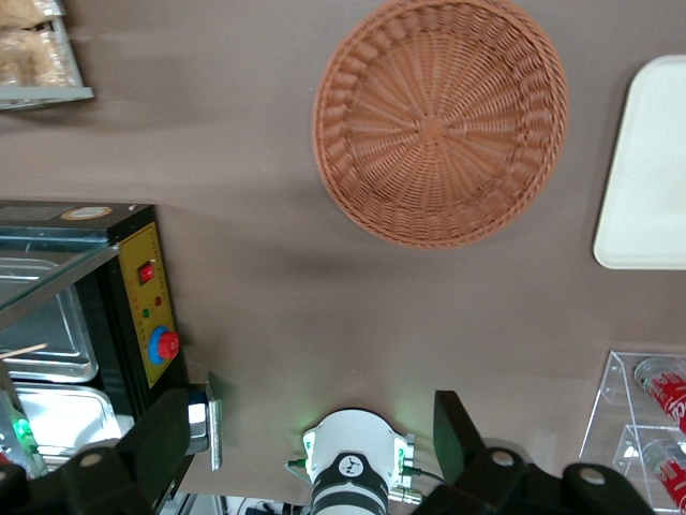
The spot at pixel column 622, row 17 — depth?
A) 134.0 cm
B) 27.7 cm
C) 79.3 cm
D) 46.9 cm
D

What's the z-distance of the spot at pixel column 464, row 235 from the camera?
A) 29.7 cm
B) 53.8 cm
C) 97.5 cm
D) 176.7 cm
B

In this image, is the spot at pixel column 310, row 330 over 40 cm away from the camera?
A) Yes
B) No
A

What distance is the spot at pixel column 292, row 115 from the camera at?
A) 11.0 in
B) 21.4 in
B

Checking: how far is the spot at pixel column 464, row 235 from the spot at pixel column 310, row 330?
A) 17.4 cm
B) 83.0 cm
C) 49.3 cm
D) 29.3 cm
D

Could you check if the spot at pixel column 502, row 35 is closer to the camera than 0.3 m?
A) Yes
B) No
B

